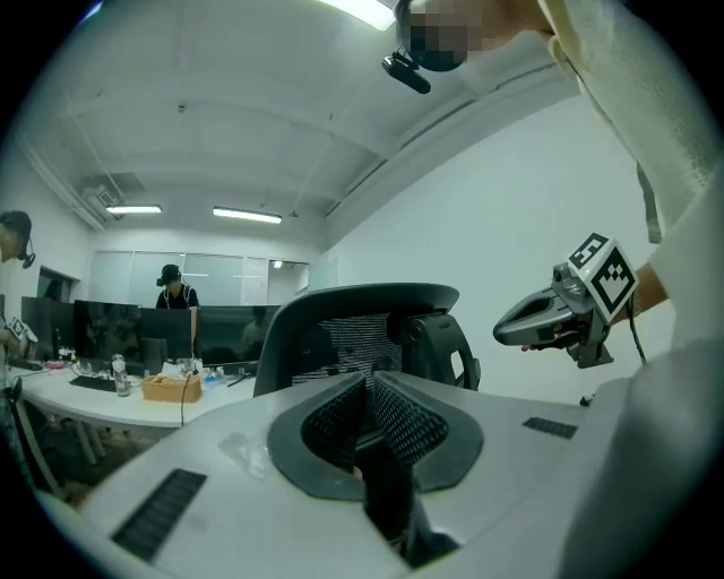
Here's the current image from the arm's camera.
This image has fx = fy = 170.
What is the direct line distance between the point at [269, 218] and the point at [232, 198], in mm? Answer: ~1247 millimeters
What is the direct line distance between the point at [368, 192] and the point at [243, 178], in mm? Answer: ~2147 millimeters
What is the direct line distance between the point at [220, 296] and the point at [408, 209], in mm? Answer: ~3337 millimeters
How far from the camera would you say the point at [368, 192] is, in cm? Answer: ~280.9 centimeters
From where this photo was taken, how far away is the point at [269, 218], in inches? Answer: ~100.4 inches
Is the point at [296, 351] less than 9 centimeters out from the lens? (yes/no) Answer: No
